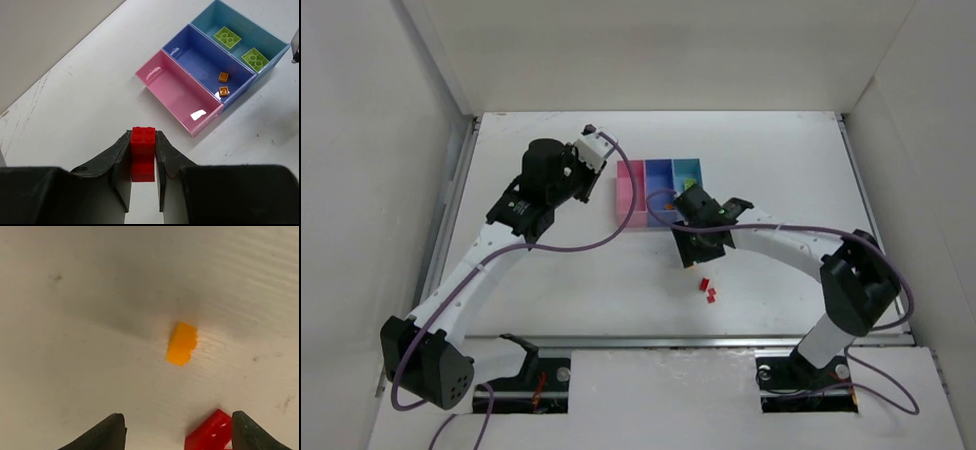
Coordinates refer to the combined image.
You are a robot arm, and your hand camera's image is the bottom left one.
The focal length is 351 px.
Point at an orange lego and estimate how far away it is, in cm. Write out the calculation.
Position in the image: (181, 343)
Edge pixels: (177, 365), (187, 323)
Size in pixels = √((187 - 177)² + (365 - 323)²) = 43 px
Real size ≈ 2.2 cm
Distance = focal length × real size / size in pixels = 351 × 2.2 / 43 = 18.0 cm
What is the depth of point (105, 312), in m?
0.178
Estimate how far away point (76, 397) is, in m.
0.205
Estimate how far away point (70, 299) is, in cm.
17.5
